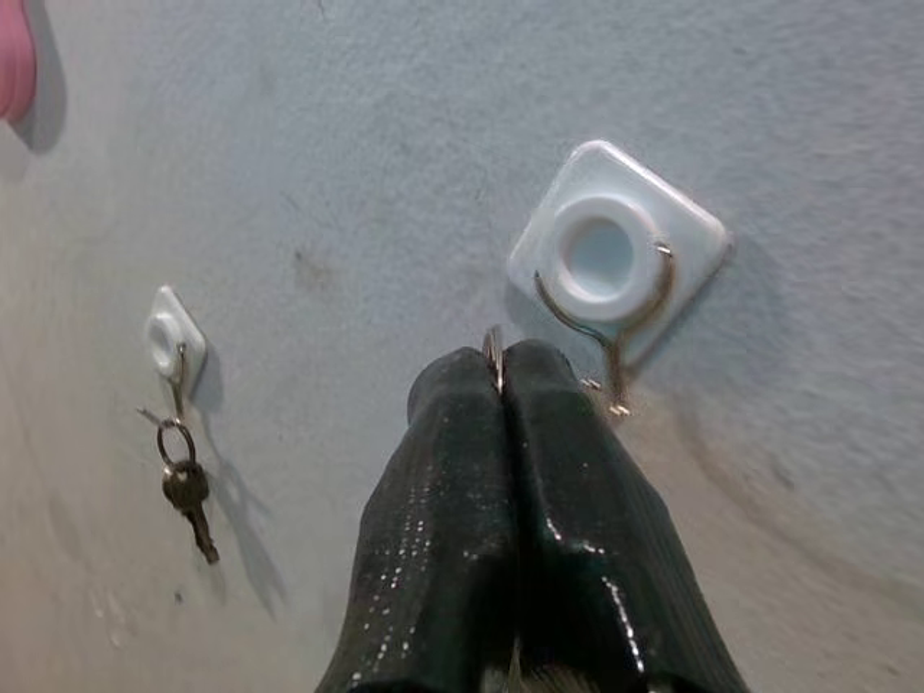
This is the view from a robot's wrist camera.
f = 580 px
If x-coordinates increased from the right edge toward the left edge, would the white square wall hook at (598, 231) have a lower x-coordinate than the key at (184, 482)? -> Yes
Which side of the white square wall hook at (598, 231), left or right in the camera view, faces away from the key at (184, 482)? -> Right
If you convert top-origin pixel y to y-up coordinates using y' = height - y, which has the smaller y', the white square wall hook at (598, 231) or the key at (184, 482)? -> The key
